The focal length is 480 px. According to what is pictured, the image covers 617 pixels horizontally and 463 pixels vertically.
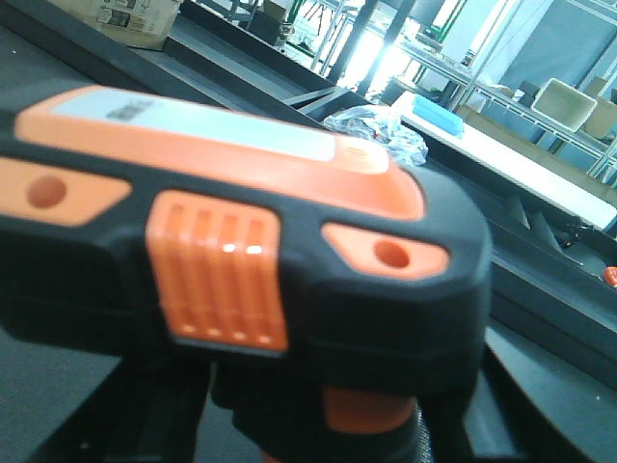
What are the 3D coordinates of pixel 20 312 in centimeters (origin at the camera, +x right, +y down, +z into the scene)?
(-4.5, 1.5, 7.5)

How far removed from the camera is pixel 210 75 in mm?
1028

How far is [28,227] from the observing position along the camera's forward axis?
0.214ft

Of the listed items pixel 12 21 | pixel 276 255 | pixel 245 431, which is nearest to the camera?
pixel 276 255

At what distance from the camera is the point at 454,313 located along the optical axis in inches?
2.66

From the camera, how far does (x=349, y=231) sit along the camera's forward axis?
2.77 inches

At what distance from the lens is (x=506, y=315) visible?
727 mm

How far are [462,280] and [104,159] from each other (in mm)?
55

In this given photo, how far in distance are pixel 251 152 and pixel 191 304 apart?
2.7 cm

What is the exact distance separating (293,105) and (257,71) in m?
0.397

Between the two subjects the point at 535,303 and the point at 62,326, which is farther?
the point at 535,303

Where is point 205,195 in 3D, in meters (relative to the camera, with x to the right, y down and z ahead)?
(-0.015, -0.003, 0.070)

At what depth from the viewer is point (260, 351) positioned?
74 mm

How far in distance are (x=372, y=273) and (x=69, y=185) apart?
45 millimetres

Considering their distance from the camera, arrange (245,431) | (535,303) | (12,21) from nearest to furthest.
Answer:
(245,431) < (535,303) < (12,21)

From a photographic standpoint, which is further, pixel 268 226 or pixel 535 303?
pixel 535 303

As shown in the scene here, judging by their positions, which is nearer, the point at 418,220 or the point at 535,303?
the point at 418,220

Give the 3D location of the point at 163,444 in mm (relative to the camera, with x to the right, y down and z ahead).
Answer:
(-25, 39, 82)

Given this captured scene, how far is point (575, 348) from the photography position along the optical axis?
2.338ft

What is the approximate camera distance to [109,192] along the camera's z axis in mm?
69

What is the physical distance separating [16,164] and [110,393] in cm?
4.5

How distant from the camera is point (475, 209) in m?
0.082

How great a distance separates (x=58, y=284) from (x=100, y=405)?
31 millimetres
